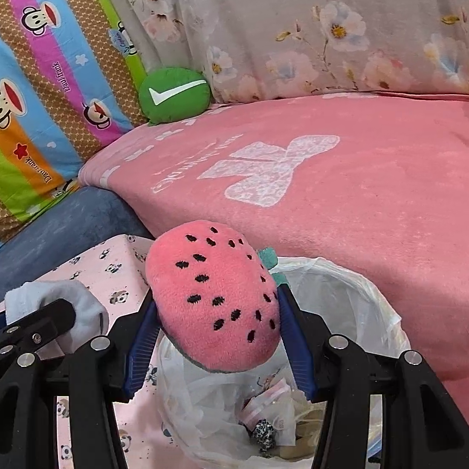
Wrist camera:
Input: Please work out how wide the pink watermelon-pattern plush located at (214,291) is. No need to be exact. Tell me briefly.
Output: roughly 5 cm
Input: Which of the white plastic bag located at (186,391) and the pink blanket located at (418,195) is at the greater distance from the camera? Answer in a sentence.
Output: The pink blanket is further away.
